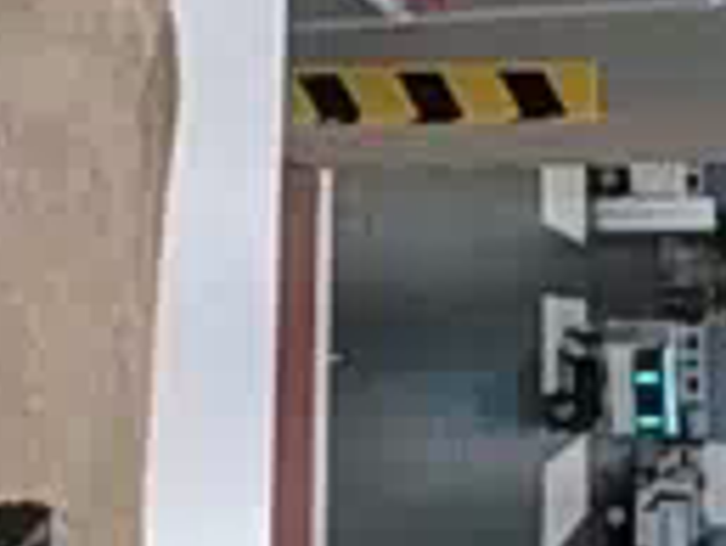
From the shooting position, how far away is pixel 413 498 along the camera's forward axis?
4.12 metres

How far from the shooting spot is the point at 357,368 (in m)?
3.53

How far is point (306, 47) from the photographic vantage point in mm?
2246

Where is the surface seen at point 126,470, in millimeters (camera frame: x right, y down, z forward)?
(-82, 70, 460)

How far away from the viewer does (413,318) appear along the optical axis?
4124mm

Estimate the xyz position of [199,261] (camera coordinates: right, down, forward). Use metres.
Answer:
(-0.068, -0.006, 0.540)

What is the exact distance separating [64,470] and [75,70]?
133 millimetres

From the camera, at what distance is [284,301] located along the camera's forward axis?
2.97m

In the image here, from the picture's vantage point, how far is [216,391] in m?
0.56

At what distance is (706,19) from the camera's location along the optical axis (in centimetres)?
203.7

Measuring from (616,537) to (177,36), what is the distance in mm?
9580

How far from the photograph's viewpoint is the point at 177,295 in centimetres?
52.2

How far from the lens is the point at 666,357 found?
7.09 meters

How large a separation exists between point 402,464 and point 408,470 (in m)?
0.11

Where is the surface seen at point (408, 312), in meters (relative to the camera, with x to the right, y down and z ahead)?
(0.162, 0.126, 4.072)
